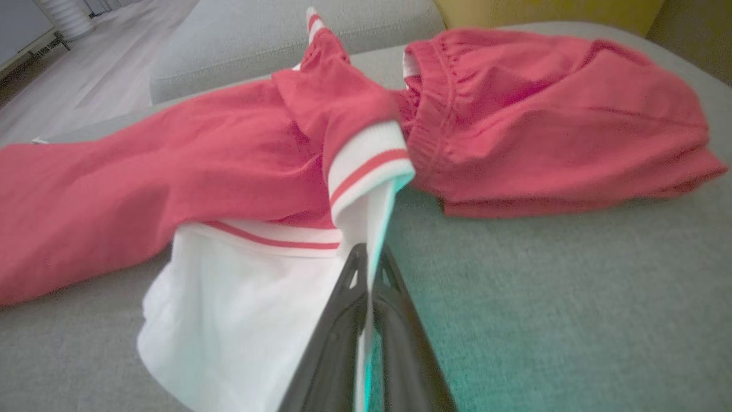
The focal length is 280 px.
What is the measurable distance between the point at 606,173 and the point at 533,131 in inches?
1.51

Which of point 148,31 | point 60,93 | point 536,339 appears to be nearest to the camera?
point 536,339

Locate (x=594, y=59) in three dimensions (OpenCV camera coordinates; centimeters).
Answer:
(12.0, -8.9, 14.3)

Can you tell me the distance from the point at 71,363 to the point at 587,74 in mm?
303

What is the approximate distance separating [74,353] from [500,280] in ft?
0.734

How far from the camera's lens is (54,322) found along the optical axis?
6.04 inches

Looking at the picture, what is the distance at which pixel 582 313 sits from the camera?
123 mm

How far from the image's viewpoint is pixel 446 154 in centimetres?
13.4

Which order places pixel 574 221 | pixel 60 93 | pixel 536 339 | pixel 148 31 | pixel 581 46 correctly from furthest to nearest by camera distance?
pixel 148 31 → pixel 60 93 → pixel 581 46 → pixel 574 221 → pixel 536 339

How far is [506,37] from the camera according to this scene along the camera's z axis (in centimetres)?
19.6

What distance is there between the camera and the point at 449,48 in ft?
0.597

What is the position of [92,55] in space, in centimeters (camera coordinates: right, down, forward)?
(-193.6, -122.2, 187.0)

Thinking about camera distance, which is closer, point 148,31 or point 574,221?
point 574,221

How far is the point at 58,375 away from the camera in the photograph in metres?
0.137

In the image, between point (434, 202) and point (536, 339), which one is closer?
point (536, 339)

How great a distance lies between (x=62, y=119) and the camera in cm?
130.5

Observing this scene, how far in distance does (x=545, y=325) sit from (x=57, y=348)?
250 mm

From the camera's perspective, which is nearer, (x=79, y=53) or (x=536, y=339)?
(x=536, y=339)

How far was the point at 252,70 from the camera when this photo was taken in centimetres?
47.2

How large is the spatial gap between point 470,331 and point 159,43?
7.884 ft

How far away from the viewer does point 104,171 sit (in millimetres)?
170

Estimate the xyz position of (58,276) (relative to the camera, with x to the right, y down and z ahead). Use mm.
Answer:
(-167, 26, 145)

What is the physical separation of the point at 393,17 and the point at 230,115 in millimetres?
425
